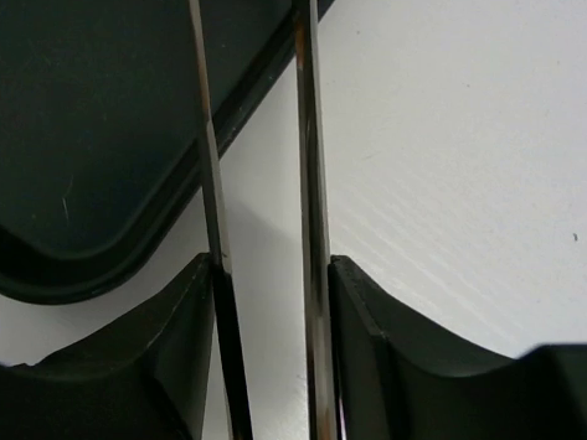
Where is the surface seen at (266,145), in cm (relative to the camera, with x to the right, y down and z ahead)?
(-1.1, -3.1, 20.3)

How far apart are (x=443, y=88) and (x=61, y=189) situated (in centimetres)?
16.8

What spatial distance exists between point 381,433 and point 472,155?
0.168 metres

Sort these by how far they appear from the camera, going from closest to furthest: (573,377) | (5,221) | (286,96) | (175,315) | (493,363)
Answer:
(573,377), (493,363), (175,315), (5,221), (286,96)

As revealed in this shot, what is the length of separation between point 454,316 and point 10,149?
192 mm

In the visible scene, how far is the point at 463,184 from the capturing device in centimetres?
21.5

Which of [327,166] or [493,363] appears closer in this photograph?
[493,363]

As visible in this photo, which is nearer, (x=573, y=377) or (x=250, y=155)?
(x=573, y=377)

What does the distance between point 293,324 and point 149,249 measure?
0.212 ft

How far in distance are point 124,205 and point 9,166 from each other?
47 mm

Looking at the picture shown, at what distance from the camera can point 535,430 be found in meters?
0.038

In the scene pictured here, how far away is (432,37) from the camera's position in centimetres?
22.2

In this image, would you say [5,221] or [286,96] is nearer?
[5,221]

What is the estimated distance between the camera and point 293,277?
0.198 metres

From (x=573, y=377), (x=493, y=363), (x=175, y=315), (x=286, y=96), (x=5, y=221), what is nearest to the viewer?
(x=573, y=377)

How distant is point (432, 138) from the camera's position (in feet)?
0.708

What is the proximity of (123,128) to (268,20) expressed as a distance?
78mm

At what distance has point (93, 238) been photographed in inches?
7.33

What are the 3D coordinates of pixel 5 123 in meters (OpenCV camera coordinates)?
(-0.113, -0.038, 0.186)

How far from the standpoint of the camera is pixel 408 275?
0.677ft

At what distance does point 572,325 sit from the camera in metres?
0.216

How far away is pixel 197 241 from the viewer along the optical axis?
194 mm

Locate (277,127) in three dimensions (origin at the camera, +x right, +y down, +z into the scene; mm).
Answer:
(-7, -39, 205)
